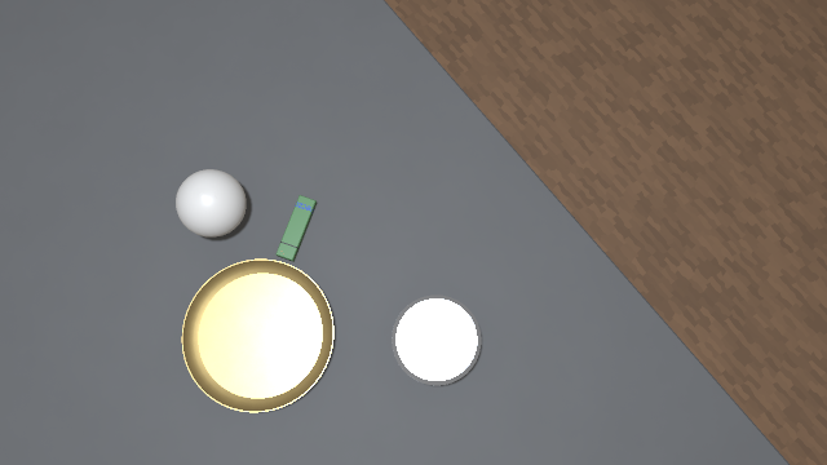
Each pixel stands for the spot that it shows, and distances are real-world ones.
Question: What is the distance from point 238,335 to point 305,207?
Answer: 0.143 metres

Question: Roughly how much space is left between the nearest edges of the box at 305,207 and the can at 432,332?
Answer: 0.121 metres

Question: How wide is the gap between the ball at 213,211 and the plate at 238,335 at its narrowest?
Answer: 0.030 metres

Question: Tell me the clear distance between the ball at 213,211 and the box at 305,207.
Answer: 0.043 metres

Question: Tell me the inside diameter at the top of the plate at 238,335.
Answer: 0.146 metres

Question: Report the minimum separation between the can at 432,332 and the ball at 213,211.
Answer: 0.181 metres

